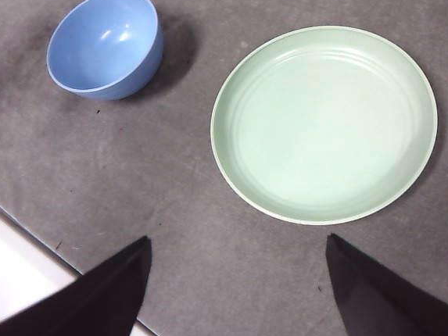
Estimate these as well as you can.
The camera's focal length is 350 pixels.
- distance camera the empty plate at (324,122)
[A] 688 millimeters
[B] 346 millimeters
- B
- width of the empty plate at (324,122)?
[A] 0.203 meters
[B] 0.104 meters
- A
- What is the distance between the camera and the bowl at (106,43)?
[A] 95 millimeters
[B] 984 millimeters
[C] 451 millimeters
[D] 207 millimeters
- C
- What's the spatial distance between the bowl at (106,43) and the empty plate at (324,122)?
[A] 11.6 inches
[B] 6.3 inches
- A
